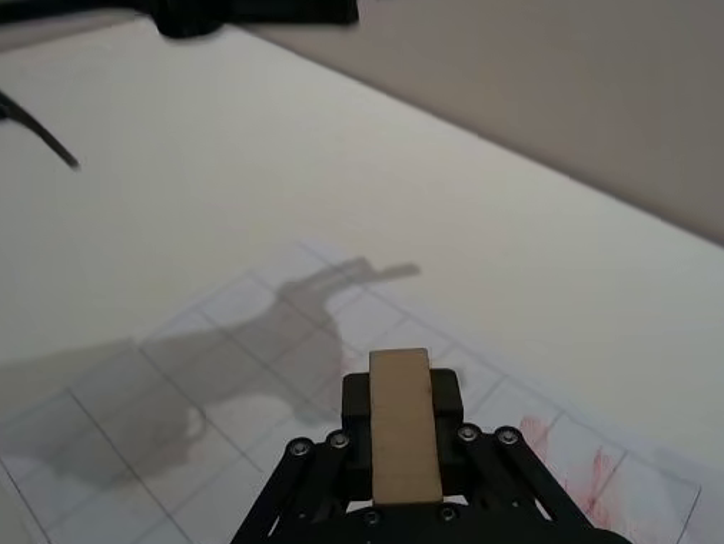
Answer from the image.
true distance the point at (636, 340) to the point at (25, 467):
31.2 centimetres.
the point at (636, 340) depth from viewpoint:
30.0 centimetres.
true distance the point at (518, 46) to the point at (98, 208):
33.6 centimetres.
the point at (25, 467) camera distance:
27.3 centimetres.
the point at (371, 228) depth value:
38.3 centimetres.
